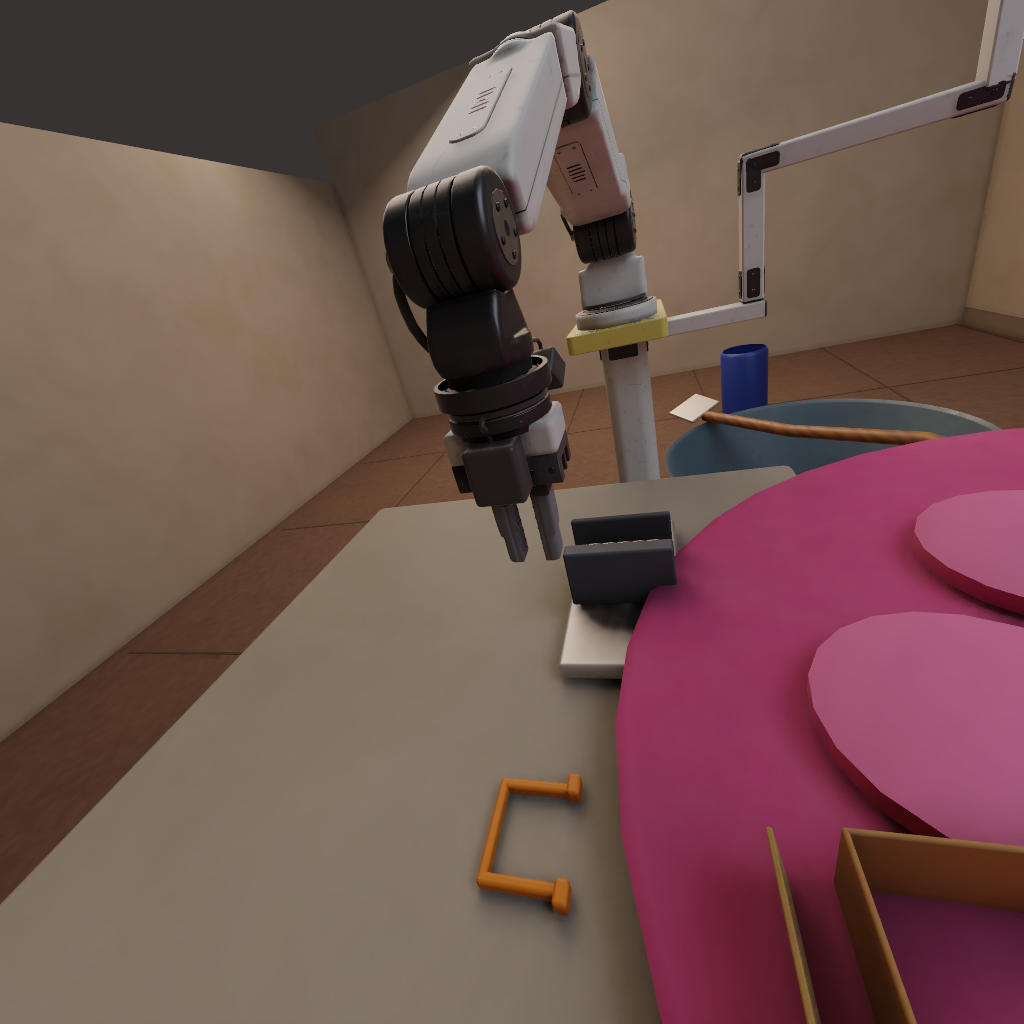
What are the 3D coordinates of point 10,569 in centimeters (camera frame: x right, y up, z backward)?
(-204.8, -23.5, -189.2)

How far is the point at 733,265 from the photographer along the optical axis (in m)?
3.743

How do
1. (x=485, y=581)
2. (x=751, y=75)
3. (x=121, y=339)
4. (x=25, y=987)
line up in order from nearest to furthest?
(x=25, y=987)
(x=485, y=581)
(x=121, y=339)
(x=751, y=75)

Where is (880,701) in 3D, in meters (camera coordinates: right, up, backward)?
(0.227, -0.117, -0.285)

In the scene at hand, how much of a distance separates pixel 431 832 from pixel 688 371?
175.13 inches

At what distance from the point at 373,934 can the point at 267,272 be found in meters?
3.990

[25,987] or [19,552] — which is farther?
[19,552]

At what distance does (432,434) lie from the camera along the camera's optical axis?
4.342 metres

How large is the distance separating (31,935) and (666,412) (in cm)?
352.3

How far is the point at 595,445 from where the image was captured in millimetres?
3123

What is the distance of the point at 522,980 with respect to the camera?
0.864 ft

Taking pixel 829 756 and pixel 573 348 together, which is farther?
pixel 573 348

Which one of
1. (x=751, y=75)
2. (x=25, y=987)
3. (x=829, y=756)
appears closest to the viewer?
(x=829, y=756)

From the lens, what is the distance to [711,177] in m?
3.504

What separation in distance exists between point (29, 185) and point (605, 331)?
290.0 cm

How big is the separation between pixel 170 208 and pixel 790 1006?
3798mm

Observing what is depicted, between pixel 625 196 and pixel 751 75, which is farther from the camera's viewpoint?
pixel 751 75

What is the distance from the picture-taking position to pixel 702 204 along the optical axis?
11.799 ft

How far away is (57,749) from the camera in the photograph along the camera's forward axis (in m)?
1.704

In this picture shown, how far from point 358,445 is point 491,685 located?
400.6 centimetres

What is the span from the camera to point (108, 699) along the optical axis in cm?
190.0

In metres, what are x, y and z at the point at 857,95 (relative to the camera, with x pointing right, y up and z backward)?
(2.325, 2.803, -3.118)

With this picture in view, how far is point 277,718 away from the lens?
0.489m
